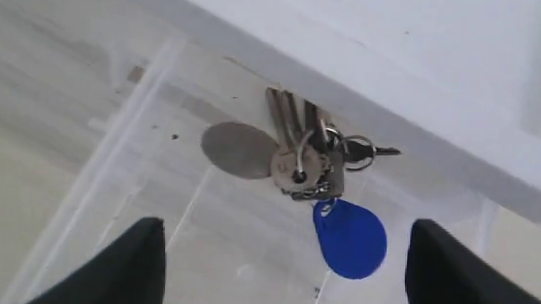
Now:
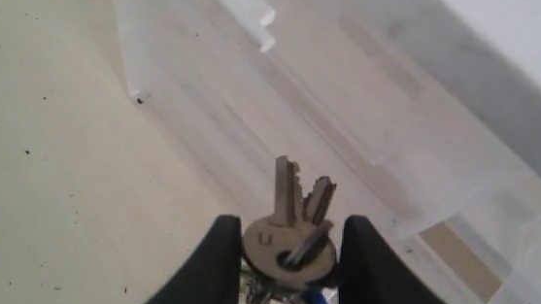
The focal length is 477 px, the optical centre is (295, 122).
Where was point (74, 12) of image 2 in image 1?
out of view
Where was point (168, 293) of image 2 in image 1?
on the gripper
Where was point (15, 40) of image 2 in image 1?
out of view
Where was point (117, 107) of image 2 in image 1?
out of view
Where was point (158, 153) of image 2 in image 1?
out of view
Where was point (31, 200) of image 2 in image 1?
out of view
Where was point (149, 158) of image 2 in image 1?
out of view
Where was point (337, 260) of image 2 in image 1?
on the gripper
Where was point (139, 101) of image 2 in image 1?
out of view
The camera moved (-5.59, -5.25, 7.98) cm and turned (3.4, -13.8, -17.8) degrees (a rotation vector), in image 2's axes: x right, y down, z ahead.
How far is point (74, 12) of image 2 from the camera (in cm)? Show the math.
Same point in image 1: out of view, so can't triangulate
Depth by eye: about 33.5 cm
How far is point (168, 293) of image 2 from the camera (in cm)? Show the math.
Same point in image 1: it moves with the camera, so can't triangulate
Depth by eye: about 8.1 cm
